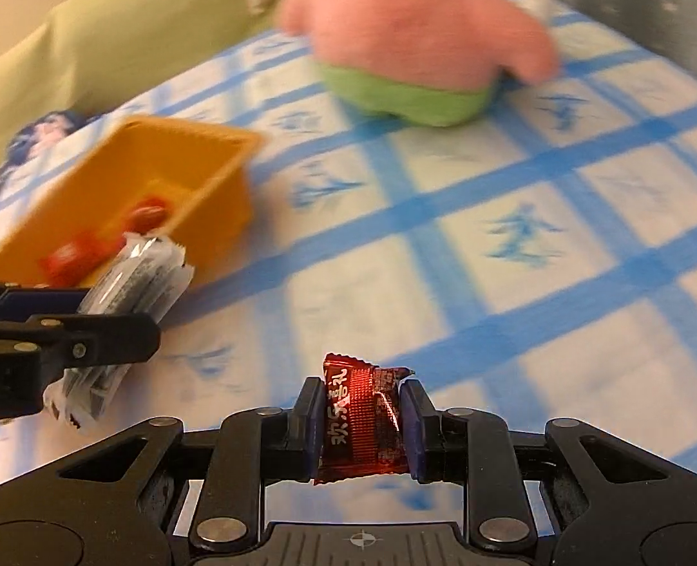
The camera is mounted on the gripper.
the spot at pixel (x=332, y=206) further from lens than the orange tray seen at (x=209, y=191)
yes

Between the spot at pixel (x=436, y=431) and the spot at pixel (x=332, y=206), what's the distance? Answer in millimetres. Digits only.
274

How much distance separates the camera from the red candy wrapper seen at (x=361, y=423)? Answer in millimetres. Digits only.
132

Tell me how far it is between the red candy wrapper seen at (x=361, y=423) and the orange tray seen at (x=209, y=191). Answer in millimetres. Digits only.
225

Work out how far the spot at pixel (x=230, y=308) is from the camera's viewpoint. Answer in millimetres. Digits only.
323

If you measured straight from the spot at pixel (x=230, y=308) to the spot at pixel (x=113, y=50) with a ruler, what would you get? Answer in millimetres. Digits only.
1286

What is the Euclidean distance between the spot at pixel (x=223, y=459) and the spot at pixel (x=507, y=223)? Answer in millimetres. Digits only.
266

